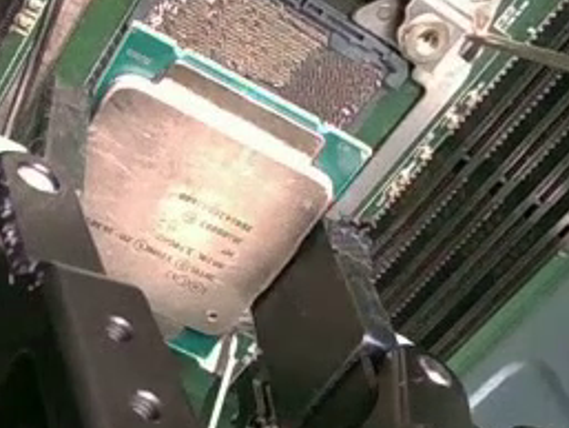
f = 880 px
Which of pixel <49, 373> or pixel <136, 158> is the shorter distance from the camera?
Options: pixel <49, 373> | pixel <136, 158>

pixel <49, 373>

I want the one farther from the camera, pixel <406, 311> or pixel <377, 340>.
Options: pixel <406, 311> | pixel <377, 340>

pixel <406, 311>

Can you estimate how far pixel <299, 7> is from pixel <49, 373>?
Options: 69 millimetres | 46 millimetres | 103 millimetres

103 millimetres

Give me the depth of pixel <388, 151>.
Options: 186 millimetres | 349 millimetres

186 millimetres

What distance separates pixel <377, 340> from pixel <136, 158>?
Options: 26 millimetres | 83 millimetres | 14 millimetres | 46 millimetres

46 millimetres

